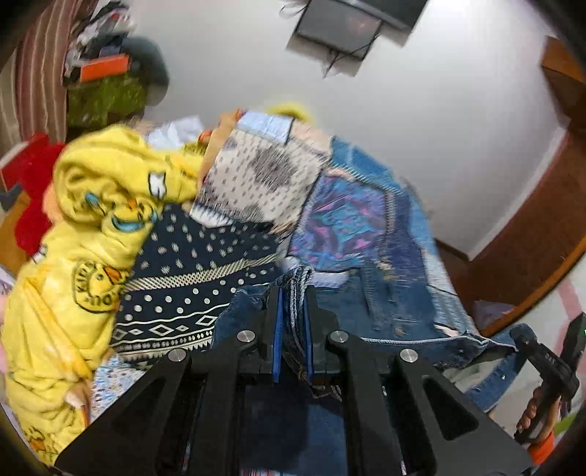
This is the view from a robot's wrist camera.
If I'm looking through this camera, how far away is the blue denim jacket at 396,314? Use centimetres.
30.0 centimetres, roughly.
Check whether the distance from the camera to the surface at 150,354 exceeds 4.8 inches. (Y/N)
Y
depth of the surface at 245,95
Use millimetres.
About 1121 millimetres.
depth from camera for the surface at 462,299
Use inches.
I'd estimate 56.8 inches.
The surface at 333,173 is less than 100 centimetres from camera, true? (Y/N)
Y
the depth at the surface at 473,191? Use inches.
55.0 inches or so.
